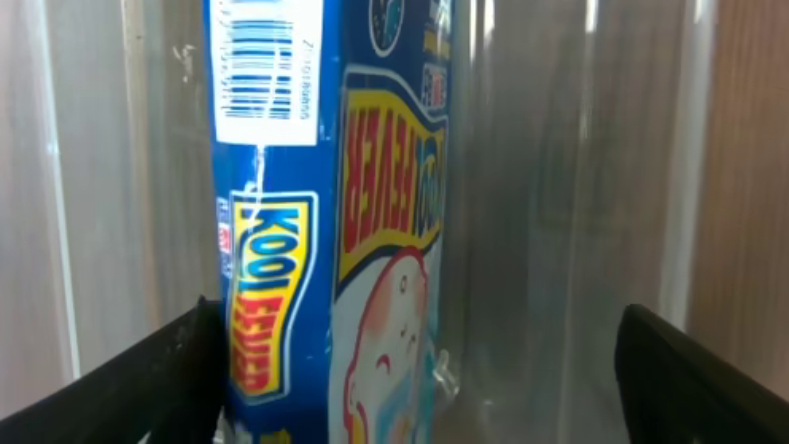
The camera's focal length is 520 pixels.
Q: How far left/right must the TCP travel to sit in line with the container at x=586, y=110?
Options: left by 69 millimetres | right by 69 millimetres
A: right by 69 millimetres
Q: Estimate how much forward motion is left before the fingertips come level with the container at x=586, y=110.
Options: 282 millimetres | 135 millimetres | 31 millimetres | 65 millimetres
A: 135 millimetres
